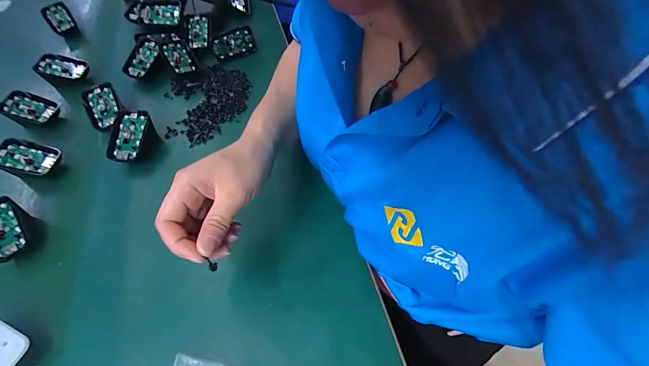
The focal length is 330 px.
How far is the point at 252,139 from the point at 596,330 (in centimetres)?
26.2

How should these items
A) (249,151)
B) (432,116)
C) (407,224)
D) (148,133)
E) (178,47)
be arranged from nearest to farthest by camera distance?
(432,116) < (407,224) < (249,151) < (148,133) < (178,47)

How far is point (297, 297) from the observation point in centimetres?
32.3

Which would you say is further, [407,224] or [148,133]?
[148,133]

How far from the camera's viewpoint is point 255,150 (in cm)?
28.9

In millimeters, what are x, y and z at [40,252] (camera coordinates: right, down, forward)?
(-312, 77, 363)

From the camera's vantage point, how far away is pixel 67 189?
0.410 meters

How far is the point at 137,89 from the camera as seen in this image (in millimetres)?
503

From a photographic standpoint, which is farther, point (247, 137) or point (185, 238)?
point (247, 137)

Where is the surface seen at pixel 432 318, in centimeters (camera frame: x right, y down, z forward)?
(9.9, 12.4, 30.3)

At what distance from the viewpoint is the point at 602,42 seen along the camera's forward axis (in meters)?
0.116

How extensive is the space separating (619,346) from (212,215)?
0.255 metres

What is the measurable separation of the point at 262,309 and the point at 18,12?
0.989m

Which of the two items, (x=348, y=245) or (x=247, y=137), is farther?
(x=348, y=245)

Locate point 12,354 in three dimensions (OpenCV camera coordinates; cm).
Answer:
(-27.7, 15.2, 29.3)

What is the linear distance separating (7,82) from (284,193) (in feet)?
2.328

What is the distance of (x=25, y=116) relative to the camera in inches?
18.48

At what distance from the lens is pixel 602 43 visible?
0.116 metres

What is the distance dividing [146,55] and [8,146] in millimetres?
219

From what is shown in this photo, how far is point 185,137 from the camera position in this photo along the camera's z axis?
0.449m

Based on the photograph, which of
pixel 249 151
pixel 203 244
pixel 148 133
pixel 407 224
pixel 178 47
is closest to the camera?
pixel 407 224

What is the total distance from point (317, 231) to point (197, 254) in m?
0.144

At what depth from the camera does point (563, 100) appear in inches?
4.93
